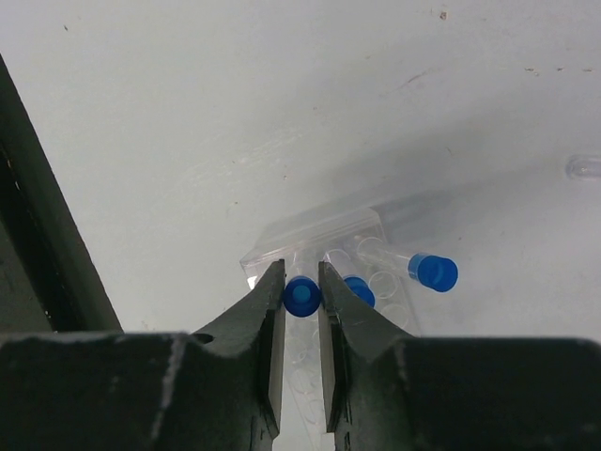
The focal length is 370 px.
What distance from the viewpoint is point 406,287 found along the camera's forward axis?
0.728ft

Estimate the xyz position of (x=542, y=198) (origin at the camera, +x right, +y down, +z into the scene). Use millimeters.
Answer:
(138, -17, 211)

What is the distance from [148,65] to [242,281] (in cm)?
13.9

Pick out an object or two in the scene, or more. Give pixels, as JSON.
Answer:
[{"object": "small clear blue-capped tube", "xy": [301, 298]}, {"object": "clear tube rack", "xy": [314, 235]}]

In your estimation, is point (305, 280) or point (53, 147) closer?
point (305, 280)

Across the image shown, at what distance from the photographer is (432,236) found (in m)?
0.22

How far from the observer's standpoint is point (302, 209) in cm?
21.9

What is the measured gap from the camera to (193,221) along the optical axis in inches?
8.80

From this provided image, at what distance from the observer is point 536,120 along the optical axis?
206mm

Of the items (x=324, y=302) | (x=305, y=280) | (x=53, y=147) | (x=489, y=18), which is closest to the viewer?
(x=324, y=302)

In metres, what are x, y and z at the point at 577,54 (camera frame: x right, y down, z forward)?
(0.151, -0.096, 0.201)

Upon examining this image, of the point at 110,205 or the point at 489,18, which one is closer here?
the point at 489,18

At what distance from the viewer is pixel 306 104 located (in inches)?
8.32

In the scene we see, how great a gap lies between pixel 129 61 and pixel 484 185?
220mm

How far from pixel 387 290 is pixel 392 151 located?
0.08 metres

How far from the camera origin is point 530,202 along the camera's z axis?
0.21 m

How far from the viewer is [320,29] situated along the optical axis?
0.21m

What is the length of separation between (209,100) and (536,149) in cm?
19.1
